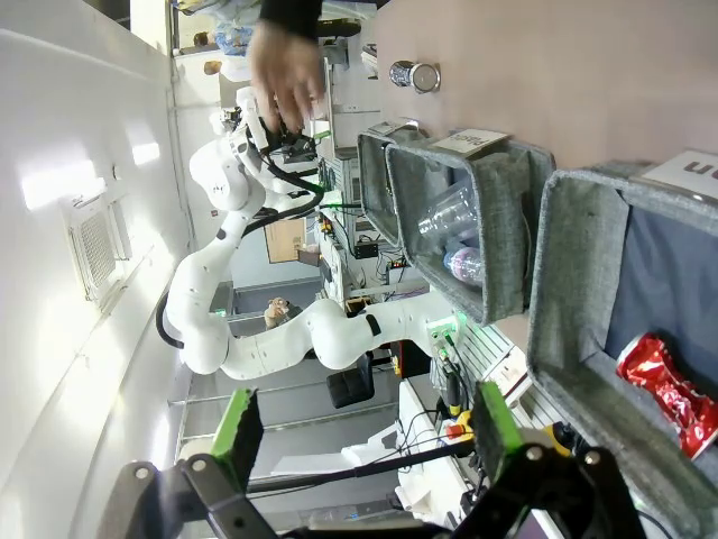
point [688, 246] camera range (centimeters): 25.4
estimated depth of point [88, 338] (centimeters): 229.2
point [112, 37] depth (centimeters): 278.4
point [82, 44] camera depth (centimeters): 225.3
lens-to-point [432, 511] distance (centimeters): 109.4
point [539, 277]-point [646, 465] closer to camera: point [646, 465]
